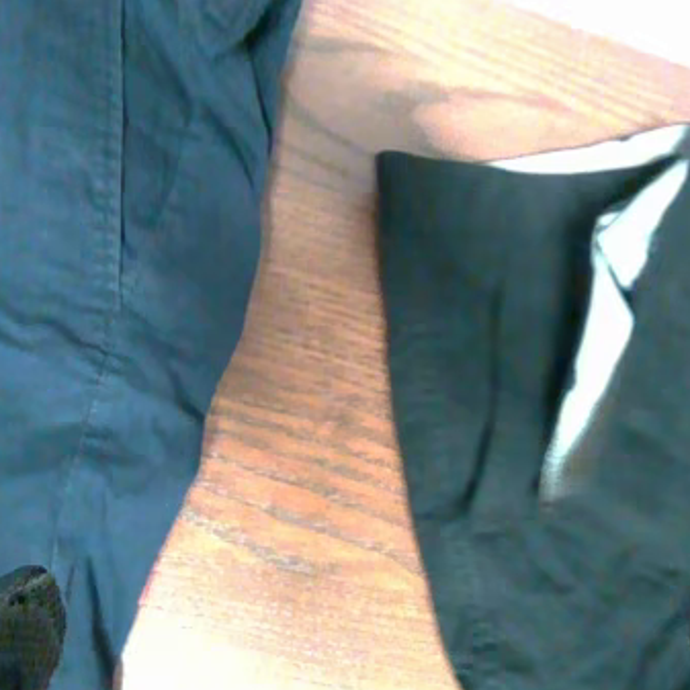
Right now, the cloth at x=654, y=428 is 297 mm from the gripper tips.
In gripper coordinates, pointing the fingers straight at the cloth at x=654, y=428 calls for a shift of 146 mm right and 113 mm down.
